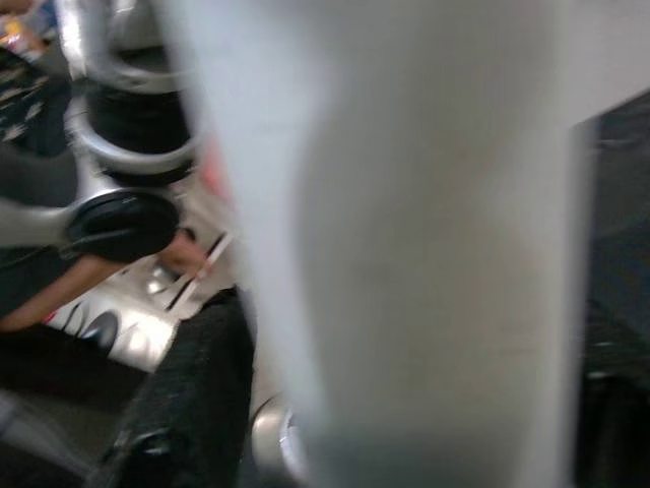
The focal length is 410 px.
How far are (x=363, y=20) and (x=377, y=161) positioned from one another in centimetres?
1.9

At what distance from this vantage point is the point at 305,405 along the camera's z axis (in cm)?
6.5

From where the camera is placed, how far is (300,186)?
0.061m

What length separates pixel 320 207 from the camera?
0.198ft

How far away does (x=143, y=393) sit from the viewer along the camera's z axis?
6.4 cm

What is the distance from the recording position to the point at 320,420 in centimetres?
6.4

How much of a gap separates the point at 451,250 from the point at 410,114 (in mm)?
20

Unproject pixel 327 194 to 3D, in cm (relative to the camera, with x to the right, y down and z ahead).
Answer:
(0.0, -0.7, 5.9)

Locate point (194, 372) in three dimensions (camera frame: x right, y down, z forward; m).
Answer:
(-0.021, 0.021, 0.065)

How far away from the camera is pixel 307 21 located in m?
0.054

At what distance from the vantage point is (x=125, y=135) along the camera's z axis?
0.754ft

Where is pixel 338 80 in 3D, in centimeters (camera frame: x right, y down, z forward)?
(0.2, -2.2, 5.6)

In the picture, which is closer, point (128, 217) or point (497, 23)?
point (497, 23)

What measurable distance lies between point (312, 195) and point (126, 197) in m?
0.234

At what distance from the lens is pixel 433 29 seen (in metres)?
0.050

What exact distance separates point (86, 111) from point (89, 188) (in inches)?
2.09

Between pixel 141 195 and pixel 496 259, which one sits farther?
pixel 141 195

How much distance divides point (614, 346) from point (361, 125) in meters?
0.052

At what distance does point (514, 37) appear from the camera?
0.051 m
